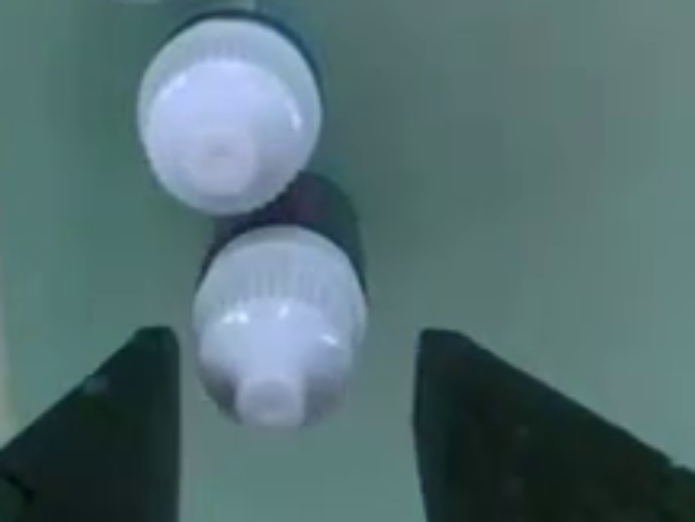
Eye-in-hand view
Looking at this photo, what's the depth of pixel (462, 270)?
0.140 meters or so.

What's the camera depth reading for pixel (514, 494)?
About 0.082 meters from the camera.

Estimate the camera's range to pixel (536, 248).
Around 0.140 meters.

